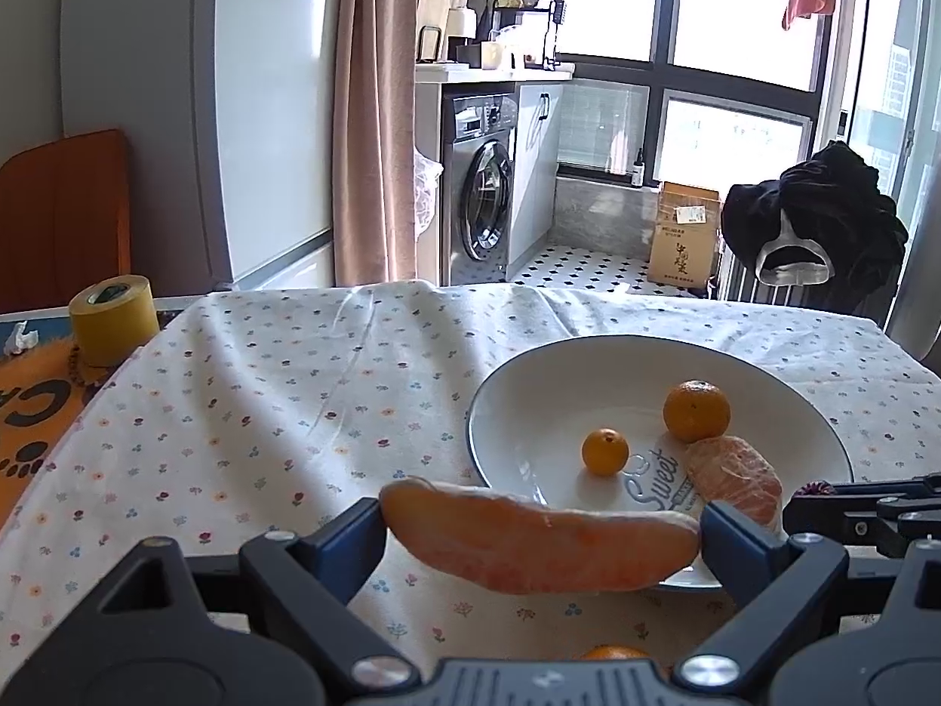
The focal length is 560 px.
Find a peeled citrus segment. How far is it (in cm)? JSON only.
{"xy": [504, 543], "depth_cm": 12.7}
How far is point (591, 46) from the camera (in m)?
2.492
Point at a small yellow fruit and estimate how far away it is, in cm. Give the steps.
Position in the image: (604, 451)
Edges: (605, 428), (605, 476)
Apparent size = 476 - 428 = 48 px
True size: about 2.6 cm
Depth = focal length * true size / apparent size = 560 * 2.6 / 48 = 30.3 cm
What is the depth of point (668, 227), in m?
2.443
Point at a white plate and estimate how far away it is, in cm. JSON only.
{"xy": [533, 413], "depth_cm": 32.2}
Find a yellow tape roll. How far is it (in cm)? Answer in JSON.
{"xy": [114, 318], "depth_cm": 34.9}
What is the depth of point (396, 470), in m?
0.300
